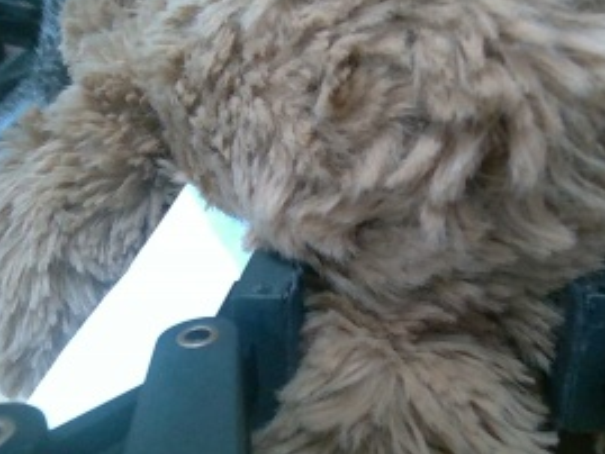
Query: How far would I have to move to get from the surface at (351, 75) to the surface at (201, 97) in a straight line? (Unit: cm) No need to be exact. Format: JSON
Result: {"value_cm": 3}
Query: Please report the distance between the lens and the surface at (147, 70). (Unit: cm) No need to be exact. Format: JSON
Result: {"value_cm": 9}
Query: distance the surface at (565, 3) and the surface at (392, 93)
(Unit: cm) No need to be exact. Format: JSON
Result: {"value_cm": 3}
Query: Roughly how far is the surface at (489, 423) from the surface at (520, 16) in the actual scene? (Unit: cm) No need to be exact. Format: JSON
Result: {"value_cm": 6}
Query: Does the surface at (201, 97) appear deeper in the image than the surface at (565, 3)? Format: JSON
Result: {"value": true}
